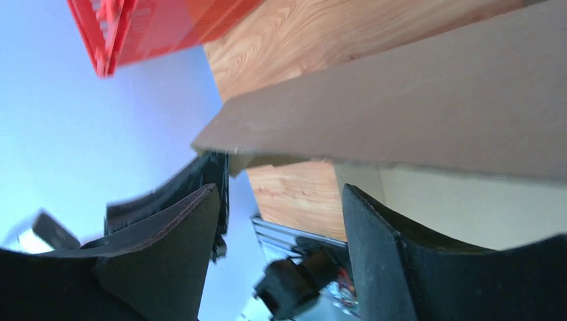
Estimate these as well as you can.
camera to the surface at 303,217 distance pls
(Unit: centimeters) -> 58 centimeters
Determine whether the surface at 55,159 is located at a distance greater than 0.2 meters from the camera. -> Yes
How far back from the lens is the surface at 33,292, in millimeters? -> 43 millimeters
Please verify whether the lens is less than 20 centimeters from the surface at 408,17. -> No
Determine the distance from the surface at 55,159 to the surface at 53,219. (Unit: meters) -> 0.44 meters
